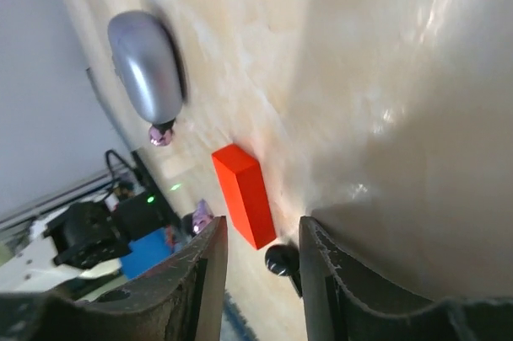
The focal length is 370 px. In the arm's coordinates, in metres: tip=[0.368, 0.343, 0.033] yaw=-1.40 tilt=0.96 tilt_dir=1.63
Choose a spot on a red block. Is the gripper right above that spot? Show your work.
Red block: pixel (244, 194)
Going straight down, the gripper lands at: (294, 206)
Offset right in the picture ≈ -0.024 m
Offset up in the picture ≈ -0.007 m (measured parallel to the ground, though from here the point appears above the landing spot)
Picture right, in the arm's axes = (cos(yaw), sin(yaw)) = (cos(-1.40), sin(-1.40)) = (0.170, -0.985)
Picture up, in the arm's axes = (-sin(yaw), cos(yaw)) = (0.985, 0.170)
Move = offset right × picture right + offset up × picture up = -0.024 × (0.170, -0.985) + (-0.007) × (0.985, 0.170) = (-0.011, 0.022) m
Target = tip + move = (0.368, 0.343) + (-0.011, 0.022) = (0.357, 0.365) m
Length of the move = √((-0.011)² + 0.022²) = 0.025 m
Lined up (within 0.02 m)? 0.025 ≥ 0.02, so no
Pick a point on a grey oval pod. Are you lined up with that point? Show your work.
Grey oval pod: pixel (144, 64)
Going straight down, the gripper lands at: (294, 206)
Offset right in the picture ≈ -0.095 m
Offset up in the picture ≈ 0.031 m
Picture right, in the arm's axes = (cos(yaw), sin(yaw)) = (cos(-1.40), sin(-1.40)) = (0.170, -0.985)
Picture up, in the arm's axes = (-sin(yaw), cos(yaw)) = (0.985, 0.170)
Move = offset right × picture right + offset up × picture up = -0.095 × (0.170, -0.985) + 0.031 × (0.985, 0.170) = (0.014, 0.099) m
Target = tip + move = (0.368, 0.343) + (0.014, 0.099) = (0.382, 0.442) m
Length of the move = √(0.014² + 0.099²) = 0.100 m
Lined up (within 0.02 m)? 0.100 ≥ 0.02, so no
